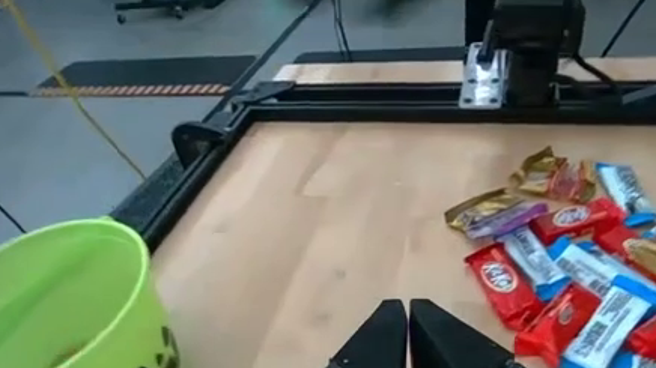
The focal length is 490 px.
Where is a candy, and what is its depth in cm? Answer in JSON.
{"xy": [516, 305], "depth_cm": 37.7}
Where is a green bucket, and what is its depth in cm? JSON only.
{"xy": [38, 338], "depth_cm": 36.5}
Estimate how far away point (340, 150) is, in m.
0.593
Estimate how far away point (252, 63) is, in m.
2.996
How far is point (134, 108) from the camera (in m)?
2.781
